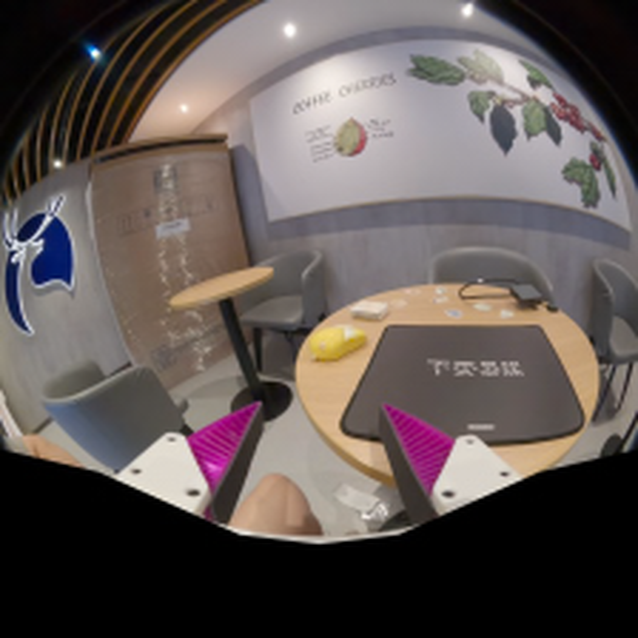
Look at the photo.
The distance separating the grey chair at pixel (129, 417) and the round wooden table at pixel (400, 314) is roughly 0.844 m.
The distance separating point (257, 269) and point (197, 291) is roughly 0.358 m.
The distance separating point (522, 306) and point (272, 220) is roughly 1.847 m.
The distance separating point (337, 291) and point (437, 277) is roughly 0.969 m.
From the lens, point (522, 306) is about 0.393 m away.
